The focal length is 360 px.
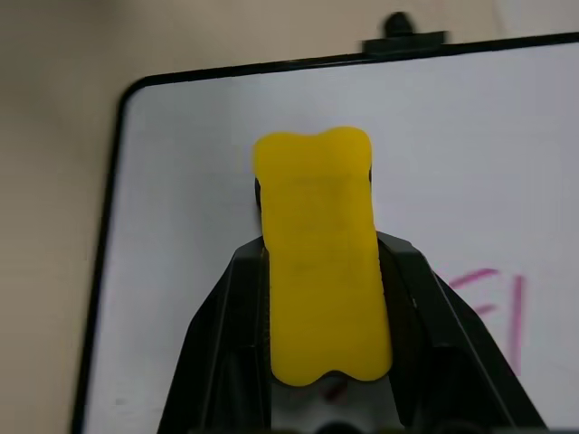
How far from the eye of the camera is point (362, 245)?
87 millimetres

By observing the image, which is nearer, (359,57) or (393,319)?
(393,319)

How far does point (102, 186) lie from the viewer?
0.400 ft

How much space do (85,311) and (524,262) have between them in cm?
13.1

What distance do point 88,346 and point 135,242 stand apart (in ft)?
0.11

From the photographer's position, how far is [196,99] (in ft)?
0.42

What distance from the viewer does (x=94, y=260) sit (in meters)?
0.11

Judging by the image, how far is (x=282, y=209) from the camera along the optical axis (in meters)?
0.09

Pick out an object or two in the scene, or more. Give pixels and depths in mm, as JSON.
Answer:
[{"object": "eraser", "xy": [317, 227], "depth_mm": 90}, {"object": "drawings", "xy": [518, 312], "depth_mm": 97}]

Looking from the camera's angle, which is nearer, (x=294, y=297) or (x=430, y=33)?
(x=294, y=297)

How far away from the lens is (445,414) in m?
0.07

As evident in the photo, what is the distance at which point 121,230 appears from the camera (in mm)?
113

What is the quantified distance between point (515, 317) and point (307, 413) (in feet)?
0.20

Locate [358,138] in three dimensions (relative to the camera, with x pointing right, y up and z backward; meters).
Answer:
(0.020, 0.021, -0.098)

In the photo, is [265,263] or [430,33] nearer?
[265,263]

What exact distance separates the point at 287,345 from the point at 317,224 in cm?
3.0

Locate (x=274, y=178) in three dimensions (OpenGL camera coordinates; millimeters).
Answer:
(-3, 10, -96)

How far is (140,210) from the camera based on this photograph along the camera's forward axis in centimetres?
11.5
